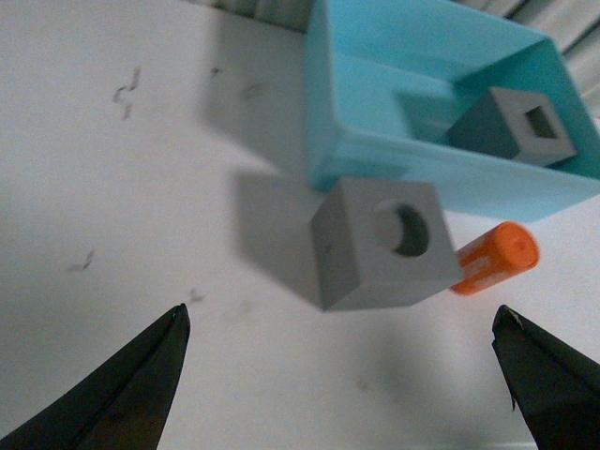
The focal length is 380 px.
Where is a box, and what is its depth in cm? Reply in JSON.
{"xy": [398, 67], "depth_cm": 50.9}
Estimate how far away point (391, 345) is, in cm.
33.1
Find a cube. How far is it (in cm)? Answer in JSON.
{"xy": [384, 252], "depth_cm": 27.5}
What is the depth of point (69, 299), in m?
0.28
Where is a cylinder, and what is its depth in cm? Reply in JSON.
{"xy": [502, 253], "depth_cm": 30.9}
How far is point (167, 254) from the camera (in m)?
0.31
